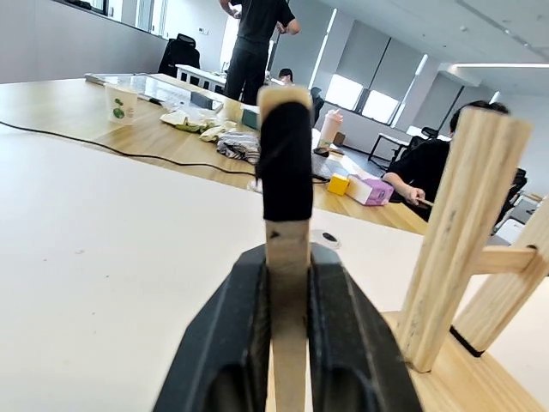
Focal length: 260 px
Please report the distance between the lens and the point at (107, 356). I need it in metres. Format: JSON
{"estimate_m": 0.194}
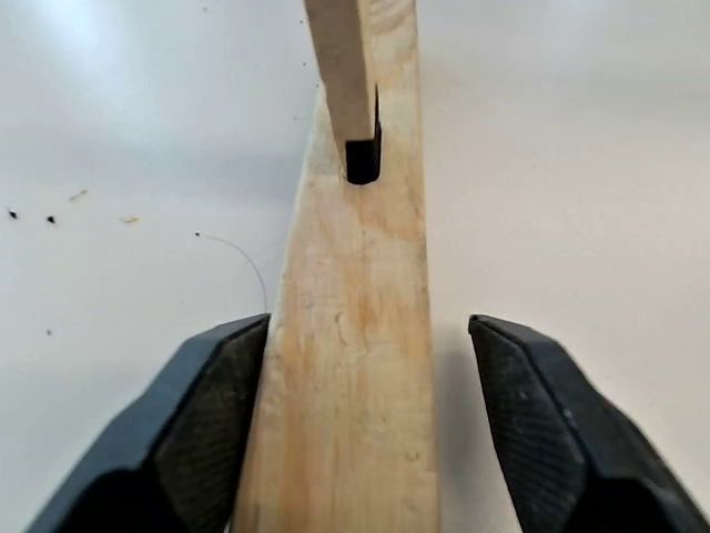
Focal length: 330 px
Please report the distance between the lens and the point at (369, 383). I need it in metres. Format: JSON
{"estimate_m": 0.076}
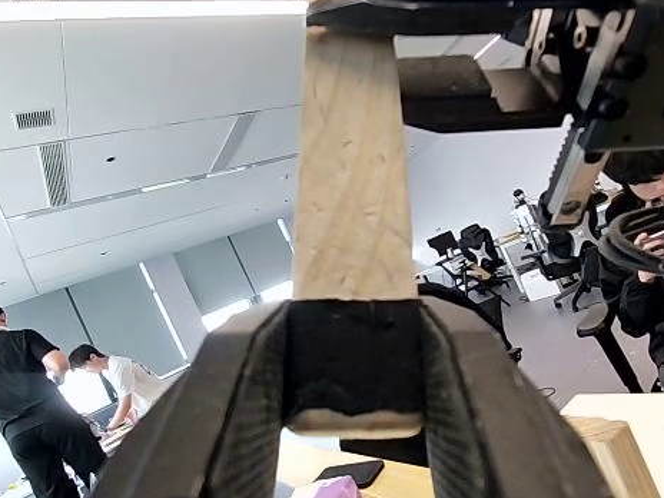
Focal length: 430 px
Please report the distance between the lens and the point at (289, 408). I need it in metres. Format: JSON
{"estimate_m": 0.083}
